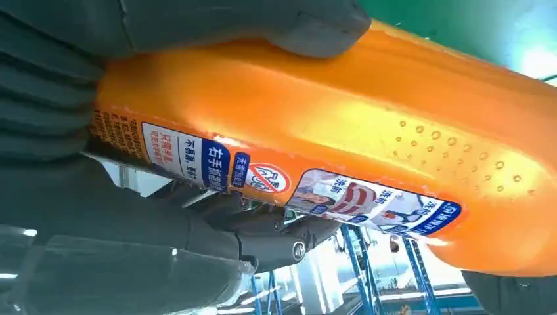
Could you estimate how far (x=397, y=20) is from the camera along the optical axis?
275 mm

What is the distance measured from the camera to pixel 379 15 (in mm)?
263

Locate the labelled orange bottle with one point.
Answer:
(341, 138)
